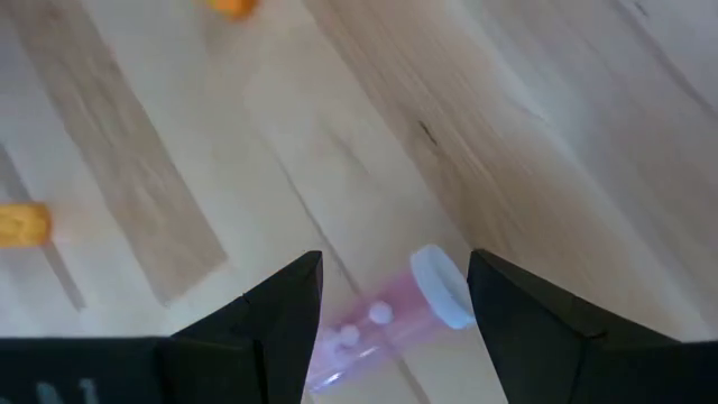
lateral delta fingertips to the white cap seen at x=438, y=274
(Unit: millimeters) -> right by 14 millimeters
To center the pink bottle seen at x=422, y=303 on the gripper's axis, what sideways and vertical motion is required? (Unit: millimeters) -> right by 10 millimeters, down by 23 millimeters
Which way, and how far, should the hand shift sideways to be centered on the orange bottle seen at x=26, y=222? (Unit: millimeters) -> left by 181 millimeters
